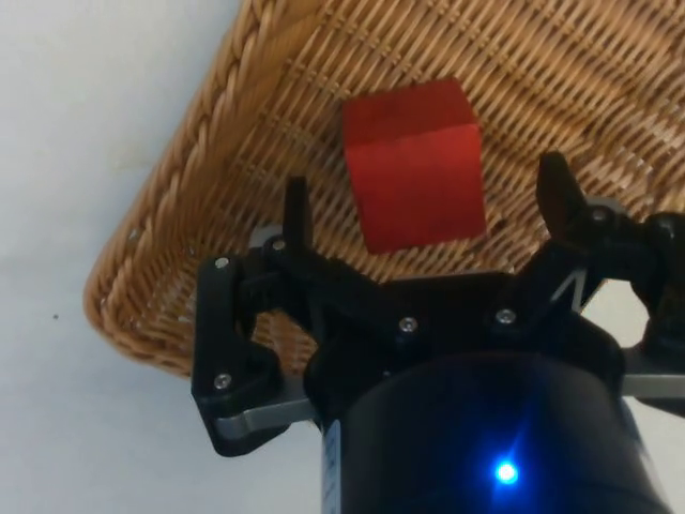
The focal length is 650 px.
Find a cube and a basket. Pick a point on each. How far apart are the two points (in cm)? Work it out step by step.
Cube: at (412, 163), depth ≈ 23.8 cm
Basket: at (182, 193), depth ≈ 25.5 cm
Gap across the image ≈ 8.9 cm
Depth gap = 25.5 - 23.8 = 1.7 cm
Distance = sqrt(gap across the image^2 + depth gap^2) = sqrt(8.9^2 + 1.7^2) = 9.1 cm
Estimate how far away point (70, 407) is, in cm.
41.6
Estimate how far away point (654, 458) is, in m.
0.463
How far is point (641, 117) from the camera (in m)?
0.277
